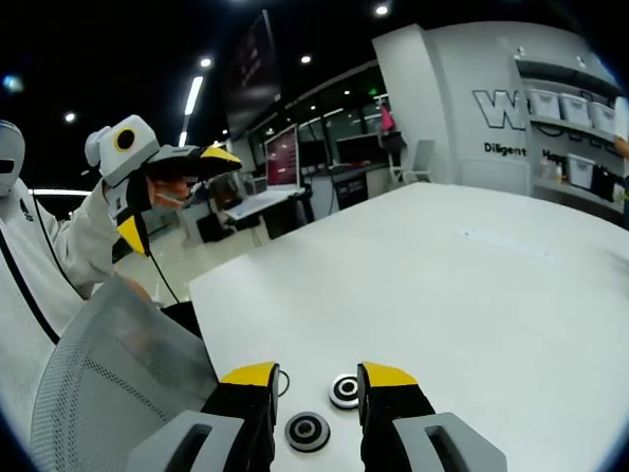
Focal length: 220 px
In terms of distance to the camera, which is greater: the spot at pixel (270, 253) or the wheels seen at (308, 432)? the spot at pixel (270, 253)
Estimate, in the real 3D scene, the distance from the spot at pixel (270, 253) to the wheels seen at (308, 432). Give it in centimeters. about 50.0 centimeters
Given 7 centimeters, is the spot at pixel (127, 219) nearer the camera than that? no
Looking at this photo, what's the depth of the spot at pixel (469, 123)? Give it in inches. about 68.8 inches
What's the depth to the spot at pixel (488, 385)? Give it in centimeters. about 14.3 centimeters
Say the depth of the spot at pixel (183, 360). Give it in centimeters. about 24.9 centimeters
